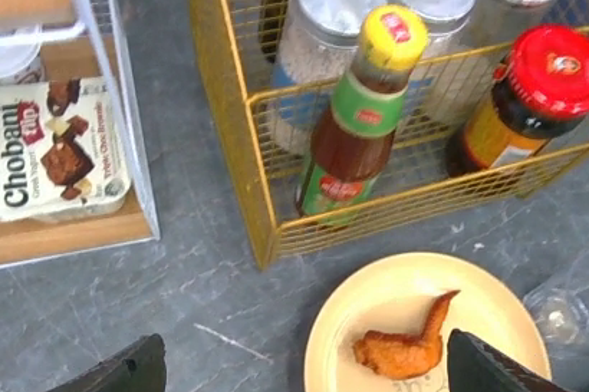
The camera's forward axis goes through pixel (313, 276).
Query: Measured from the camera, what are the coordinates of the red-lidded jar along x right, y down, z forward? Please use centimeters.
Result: [14.7, -12.1, 34.4]
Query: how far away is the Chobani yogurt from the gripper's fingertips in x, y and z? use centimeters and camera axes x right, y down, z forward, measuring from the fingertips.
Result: [-19.3, -11.5, 26.4]
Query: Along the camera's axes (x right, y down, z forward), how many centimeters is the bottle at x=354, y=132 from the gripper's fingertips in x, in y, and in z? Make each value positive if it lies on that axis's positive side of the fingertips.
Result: [2.6, -10.2, 17.4]
